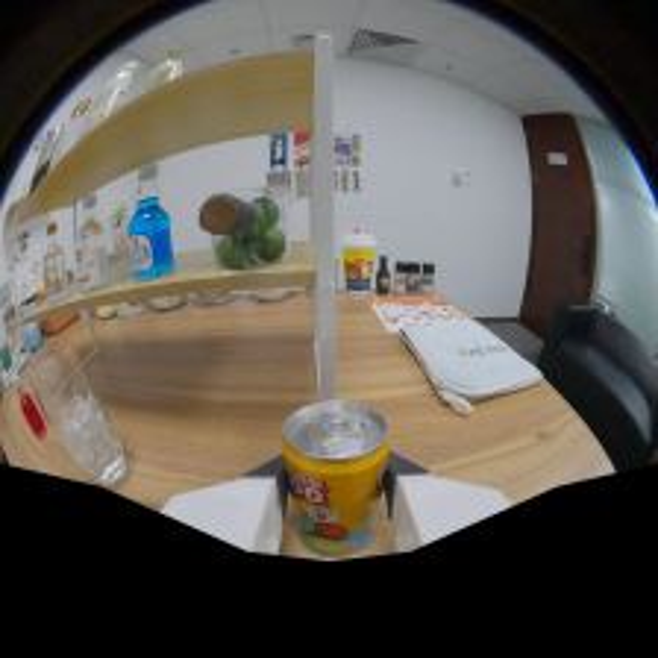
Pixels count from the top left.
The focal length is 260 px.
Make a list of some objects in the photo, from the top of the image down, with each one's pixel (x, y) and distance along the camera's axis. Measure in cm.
glass jar of limes: [251, 227], 14.6 cm
blue liquid bottle: [148, 233], 14.8 cm
wooden shelf: [195, 271], 17.7 cm
spice jar: [400, 277], 62.1 cm
small dark bottle: [383, 283], 62.7 cm
spice jar: [412, 283], 62.8 cm
white zippered pouch: [465, 362], 31.1 cm

